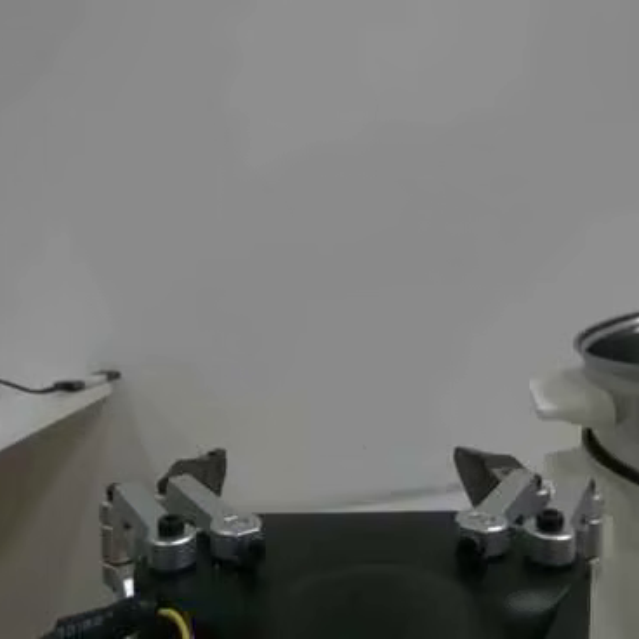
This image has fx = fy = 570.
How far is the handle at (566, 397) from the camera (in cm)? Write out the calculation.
Actual size: about 4.8 cm
Edge pixels: (532, 397), (610, 397)
Apparent size = 610 - 532 = 78 px
Depth = focal length * actual size / apparent size = 570 * 4.8 / 78 = 35.1 cm
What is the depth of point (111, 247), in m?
0.727
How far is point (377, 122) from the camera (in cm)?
67.8
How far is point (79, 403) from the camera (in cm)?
66.1
